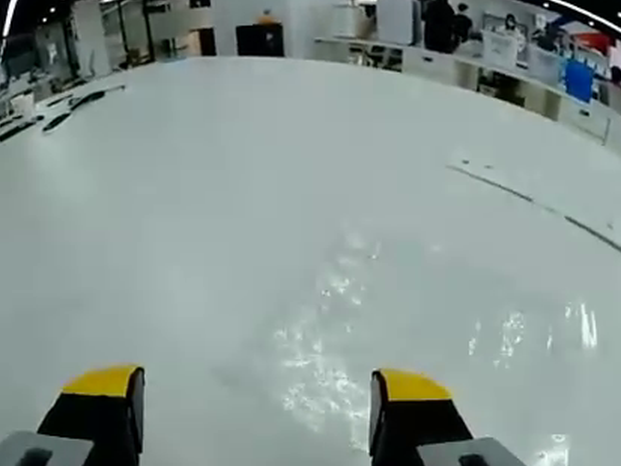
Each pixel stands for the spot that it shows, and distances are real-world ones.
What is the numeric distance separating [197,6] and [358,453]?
3734 millimetres

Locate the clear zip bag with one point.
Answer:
(403,314)

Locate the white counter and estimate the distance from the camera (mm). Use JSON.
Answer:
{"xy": [223, 179], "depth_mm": 326}

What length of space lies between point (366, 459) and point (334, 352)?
0.07 meters

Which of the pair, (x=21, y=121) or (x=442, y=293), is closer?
(x=442, y=293)

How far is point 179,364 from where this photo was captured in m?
0.16

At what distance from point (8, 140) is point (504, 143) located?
3.753 feet

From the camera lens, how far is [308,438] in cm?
13.3

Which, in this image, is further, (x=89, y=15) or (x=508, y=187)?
(x=89, y=15)

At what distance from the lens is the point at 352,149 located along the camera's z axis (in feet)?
1.29

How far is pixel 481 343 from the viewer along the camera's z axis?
176 millimetres

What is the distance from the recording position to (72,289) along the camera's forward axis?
19.3 cm

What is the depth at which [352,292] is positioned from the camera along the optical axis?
8.32 inches

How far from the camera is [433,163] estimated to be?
372 mm

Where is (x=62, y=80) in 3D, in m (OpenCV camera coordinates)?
(-4.410, -2.831, 3.970)

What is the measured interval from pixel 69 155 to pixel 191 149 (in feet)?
0.77

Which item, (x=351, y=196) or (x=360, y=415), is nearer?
(x=360, y=415)

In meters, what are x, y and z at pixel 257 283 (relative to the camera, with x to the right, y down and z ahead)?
(-0.036, 0.035, 0.215)

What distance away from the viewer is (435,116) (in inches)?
21.00
